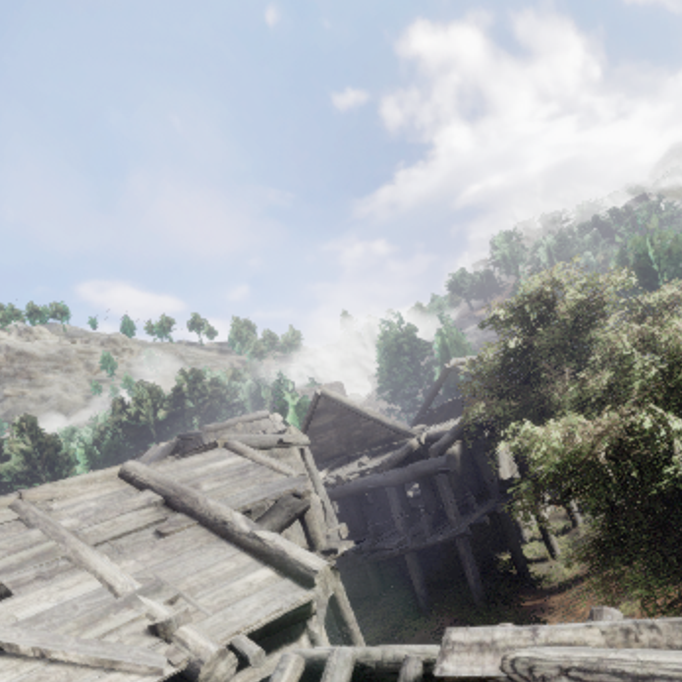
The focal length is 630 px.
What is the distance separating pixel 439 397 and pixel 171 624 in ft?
149

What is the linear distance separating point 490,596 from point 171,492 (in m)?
12.0

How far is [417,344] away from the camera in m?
53.5

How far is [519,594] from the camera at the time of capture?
1922 cm

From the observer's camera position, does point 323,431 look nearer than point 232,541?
No

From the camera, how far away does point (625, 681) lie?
9.85 ft

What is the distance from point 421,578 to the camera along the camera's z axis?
68.0 feet

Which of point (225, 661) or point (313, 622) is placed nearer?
point (225, 661)

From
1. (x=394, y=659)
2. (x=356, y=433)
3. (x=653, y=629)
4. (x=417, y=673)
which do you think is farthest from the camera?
(x=356, y=433)

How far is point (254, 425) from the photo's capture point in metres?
37.1

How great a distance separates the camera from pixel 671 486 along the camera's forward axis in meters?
8.49

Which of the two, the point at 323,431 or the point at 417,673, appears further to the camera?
the point at 323,431

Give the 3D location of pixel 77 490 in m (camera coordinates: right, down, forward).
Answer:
(-5.08, 3.06, 12.99)

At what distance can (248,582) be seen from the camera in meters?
9.76

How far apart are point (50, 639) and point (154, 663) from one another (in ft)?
5.07

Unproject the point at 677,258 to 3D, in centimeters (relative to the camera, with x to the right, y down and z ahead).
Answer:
(1784, -426, 3185)

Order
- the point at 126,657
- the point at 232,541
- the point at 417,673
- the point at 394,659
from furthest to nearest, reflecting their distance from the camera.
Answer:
the point at 232,541
the point at 126,657
the point at 394,659
the point at 417,673

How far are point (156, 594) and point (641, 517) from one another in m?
7.59

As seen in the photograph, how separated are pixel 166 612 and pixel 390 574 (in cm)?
1742

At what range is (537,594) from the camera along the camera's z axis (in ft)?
63.7

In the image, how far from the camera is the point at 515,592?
64.5ft

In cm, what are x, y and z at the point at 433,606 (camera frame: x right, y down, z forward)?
(328, 943, 2092)

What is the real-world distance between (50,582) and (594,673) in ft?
29.8
